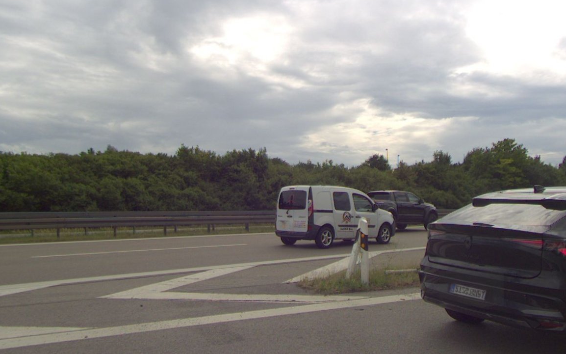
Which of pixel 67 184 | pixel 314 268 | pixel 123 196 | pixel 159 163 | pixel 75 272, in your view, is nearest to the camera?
pixel 75 272

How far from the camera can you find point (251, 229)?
41.6 ft

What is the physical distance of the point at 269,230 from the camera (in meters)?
12.7

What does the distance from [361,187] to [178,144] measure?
908 inches

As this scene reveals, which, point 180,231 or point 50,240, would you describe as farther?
point 180,231

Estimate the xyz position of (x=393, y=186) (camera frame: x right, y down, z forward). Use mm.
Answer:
(14200, 1251, 62555)

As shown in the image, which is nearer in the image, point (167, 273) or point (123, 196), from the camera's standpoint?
point (167, 273)

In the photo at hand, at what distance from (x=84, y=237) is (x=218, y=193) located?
90.5ft

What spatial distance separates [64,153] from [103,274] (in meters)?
33.8

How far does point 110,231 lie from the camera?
17609mm

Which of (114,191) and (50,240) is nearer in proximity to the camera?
(50,240)

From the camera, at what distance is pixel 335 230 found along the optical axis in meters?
14.3

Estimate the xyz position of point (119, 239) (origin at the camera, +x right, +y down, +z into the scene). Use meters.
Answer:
(-5.03, 1.86, 14.65)

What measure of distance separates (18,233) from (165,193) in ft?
69.6

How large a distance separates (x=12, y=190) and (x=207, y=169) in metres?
18.3

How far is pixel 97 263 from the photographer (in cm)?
940

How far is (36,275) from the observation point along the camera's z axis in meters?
7.95

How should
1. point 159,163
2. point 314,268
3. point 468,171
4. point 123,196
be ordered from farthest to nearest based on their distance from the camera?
1. point 468,171
2. point 159,163
3. point 123,196
4. point 314,268

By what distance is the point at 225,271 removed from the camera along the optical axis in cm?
876

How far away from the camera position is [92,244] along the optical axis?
13.3 metres

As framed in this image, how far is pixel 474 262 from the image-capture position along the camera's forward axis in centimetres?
368

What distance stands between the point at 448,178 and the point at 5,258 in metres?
65.9

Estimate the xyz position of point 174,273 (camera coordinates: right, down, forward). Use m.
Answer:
(-1.96, 1.66, 8.59)
